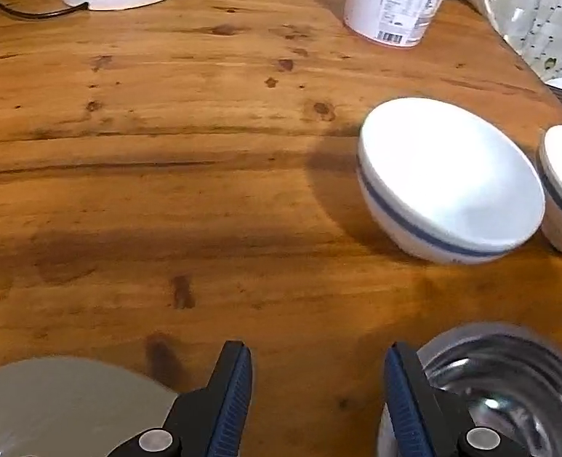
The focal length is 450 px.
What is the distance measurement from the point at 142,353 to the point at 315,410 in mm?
85

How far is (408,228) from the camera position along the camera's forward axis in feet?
0.672

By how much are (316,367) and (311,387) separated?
0.035 feet

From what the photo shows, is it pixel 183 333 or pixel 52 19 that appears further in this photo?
pixel 52 19

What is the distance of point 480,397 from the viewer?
197mm

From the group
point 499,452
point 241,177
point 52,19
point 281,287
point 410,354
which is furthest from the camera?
point 52,19

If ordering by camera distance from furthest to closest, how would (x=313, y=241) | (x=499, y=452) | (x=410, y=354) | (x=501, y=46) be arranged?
(x=501, y=46)
(x=313, y=241)
(x=410, y=354)
(x=499, y=452)

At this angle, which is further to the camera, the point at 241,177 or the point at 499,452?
the point at 241,177

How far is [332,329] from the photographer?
222 millimetres

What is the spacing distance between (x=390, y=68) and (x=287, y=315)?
284mm

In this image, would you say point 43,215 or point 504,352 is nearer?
point 504,352

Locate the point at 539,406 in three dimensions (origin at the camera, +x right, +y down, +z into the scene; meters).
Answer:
(0.133, 0.092, 0.190)

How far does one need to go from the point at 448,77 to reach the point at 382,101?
0.368ft

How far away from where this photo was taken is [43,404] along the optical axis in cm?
14.7

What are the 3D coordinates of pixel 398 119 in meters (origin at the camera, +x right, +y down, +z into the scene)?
(0.065, -0.061, 0.240)

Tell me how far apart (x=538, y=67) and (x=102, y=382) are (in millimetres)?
1008

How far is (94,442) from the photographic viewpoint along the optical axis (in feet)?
0.477

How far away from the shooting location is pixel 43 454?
143 mm

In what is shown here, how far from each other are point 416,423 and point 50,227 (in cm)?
22.3

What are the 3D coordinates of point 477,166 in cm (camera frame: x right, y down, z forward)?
(12.0, -3.9, 25.4)

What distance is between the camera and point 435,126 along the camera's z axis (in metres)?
0.250

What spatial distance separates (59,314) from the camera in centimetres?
20.2

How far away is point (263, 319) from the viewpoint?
0.723ft
